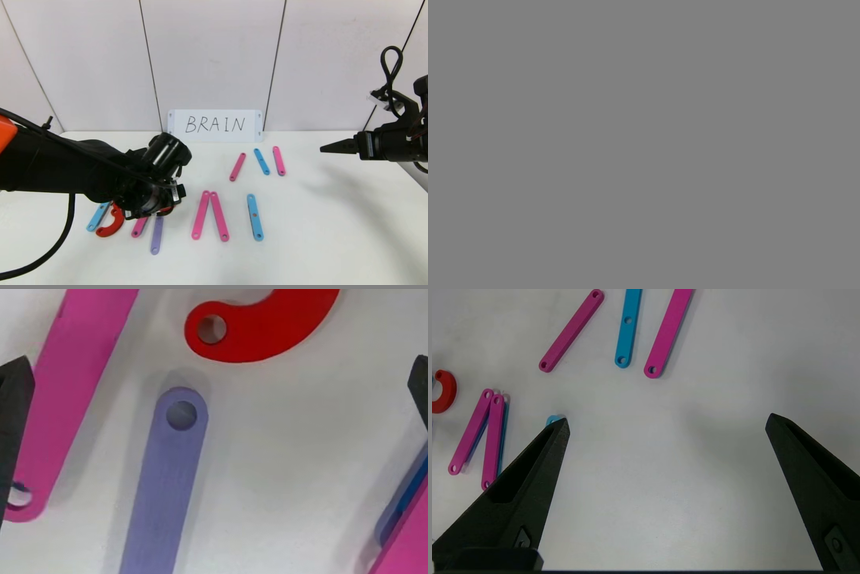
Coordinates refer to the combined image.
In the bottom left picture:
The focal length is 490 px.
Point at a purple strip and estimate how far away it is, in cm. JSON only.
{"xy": [161, 506], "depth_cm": 16.5}
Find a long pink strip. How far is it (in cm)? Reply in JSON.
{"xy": [99, 314], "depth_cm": 14.7}
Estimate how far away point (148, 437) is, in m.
0.163
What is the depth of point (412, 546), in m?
0.171
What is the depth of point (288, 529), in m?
0.178
